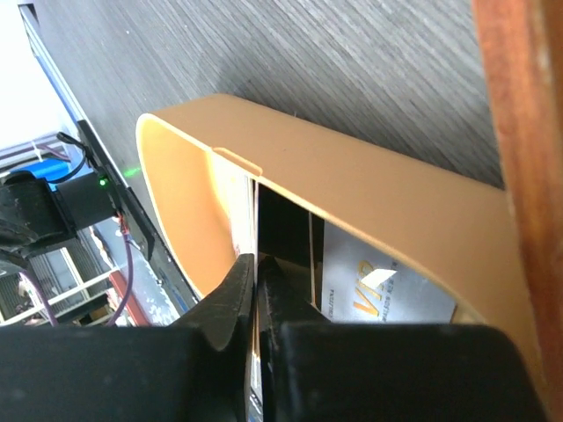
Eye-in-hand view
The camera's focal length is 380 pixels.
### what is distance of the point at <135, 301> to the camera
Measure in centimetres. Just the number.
81.0

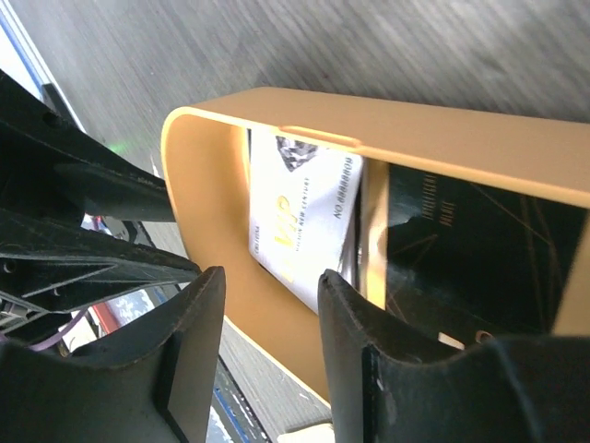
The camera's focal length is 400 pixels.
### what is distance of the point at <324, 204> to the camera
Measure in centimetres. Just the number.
14.7

